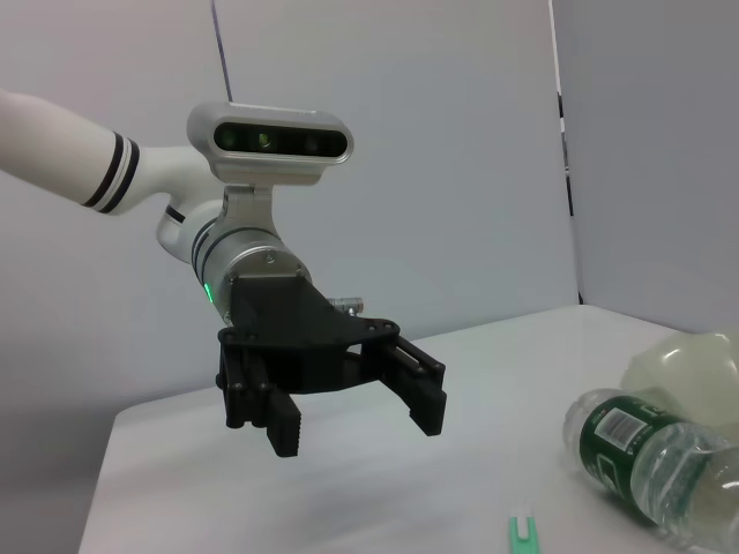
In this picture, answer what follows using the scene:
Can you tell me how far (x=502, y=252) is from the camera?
2.942ft

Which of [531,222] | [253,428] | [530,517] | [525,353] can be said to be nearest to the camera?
[530,517]

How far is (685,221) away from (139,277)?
594 mm

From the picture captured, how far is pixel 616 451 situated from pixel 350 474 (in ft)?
0.680

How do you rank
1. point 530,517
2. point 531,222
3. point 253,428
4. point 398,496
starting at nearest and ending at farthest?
point 530,517 → point 398,496 → point 253,428 → point 531,222

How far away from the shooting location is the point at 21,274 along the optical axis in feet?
2.519

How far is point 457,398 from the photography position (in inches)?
25.94

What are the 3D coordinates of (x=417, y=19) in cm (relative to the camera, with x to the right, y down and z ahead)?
(4.7, -30.4, 82.2)

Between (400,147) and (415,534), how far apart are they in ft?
1.697

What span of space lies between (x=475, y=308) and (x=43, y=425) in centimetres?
53.1

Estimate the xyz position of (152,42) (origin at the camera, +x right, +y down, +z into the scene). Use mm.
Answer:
(-244, -259, 769)

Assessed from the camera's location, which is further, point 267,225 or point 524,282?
point 524,282

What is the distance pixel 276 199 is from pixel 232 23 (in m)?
0.199

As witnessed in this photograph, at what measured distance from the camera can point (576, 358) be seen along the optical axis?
72.0cm

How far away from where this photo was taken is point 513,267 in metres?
0.903

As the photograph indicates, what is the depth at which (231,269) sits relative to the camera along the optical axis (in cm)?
39.5

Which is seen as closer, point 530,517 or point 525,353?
point 530,517

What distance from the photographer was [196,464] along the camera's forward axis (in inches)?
23.58

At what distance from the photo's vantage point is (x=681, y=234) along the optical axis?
72.8cm

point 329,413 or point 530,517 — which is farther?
point 329,413

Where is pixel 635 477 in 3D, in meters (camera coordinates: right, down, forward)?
(0.145, 0.112, 0.397)

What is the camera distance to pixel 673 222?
0.736 m

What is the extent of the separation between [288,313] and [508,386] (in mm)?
370
